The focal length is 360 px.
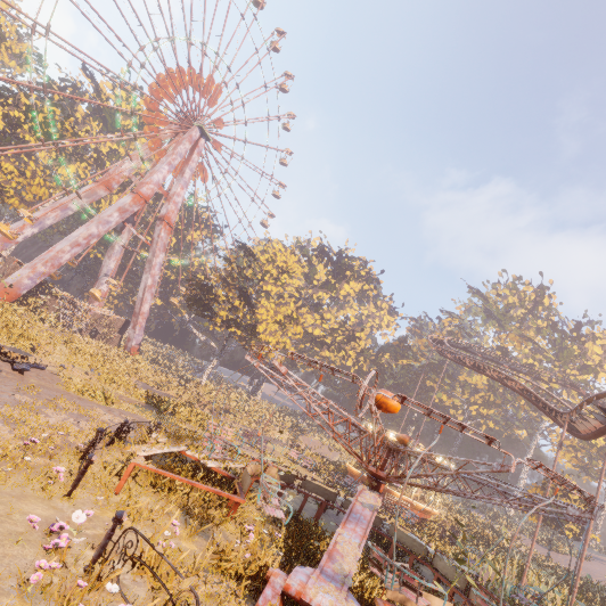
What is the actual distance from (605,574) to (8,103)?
240 feet

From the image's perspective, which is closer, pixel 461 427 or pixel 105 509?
pixel 461 427

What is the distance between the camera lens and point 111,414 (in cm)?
1347

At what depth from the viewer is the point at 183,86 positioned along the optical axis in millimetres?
42494

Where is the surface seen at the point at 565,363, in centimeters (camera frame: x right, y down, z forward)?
(3963, 923, 5210)

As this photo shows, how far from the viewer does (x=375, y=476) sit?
10.0 metres

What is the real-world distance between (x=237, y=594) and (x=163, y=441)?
5116mm

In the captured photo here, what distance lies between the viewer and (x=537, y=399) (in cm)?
2436

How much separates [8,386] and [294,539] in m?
9.37

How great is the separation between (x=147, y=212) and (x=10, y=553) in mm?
70954

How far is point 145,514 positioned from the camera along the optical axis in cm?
649

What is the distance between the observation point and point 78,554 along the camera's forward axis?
5.07 m

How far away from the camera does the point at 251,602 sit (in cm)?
587

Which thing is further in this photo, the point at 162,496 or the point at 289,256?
the point at 289,256

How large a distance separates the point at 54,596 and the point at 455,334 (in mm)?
80107

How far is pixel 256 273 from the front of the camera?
41.8 metres

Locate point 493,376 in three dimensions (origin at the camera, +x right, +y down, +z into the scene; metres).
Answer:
(15.82, 6.10, 28.93)

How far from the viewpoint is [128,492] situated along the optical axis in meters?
7.69

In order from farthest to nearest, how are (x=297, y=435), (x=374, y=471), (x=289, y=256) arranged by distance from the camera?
(x=297, y=435)
(x=289, y=256)
(x=374, y=471)

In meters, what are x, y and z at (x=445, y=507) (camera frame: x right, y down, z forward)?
(14.49, 20.66, 35.21)

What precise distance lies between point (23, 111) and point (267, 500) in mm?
49445

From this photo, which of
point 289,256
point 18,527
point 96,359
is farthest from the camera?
point 289,256

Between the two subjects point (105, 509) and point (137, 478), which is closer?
point (105, 509)
